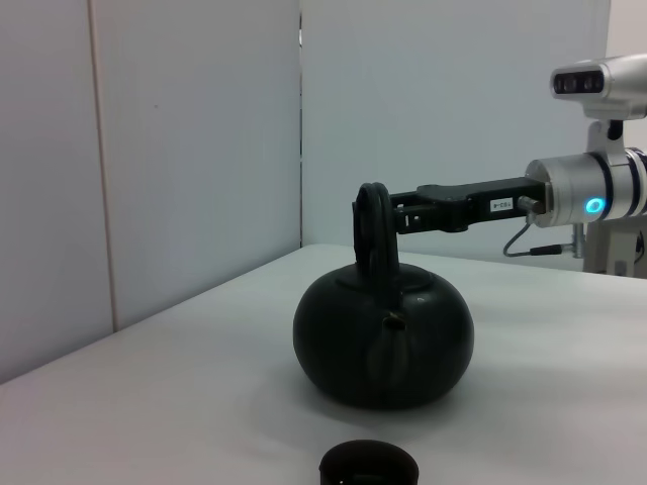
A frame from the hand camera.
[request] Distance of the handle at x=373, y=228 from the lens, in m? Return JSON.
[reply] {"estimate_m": 0.417}
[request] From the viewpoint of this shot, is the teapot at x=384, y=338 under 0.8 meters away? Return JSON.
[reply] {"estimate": true}
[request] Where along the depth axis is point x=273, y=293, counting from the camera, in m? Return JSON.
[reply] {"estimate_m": 0.706}
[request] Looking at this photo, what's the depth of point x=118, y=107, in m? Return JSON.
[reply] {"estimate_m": 0.568}
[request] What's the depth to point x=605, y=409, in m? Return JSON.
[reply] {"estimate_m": 0.436}
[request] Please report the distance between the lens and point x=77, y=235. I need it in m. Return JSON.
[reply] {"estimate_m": 0.542}
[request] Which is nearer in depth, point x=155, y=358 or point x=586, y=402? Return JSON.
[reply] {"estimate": "point x=586, y=402"}
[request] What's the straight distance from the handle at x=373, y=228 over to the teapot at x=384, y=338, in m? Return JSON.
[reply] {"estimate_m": 0.074}
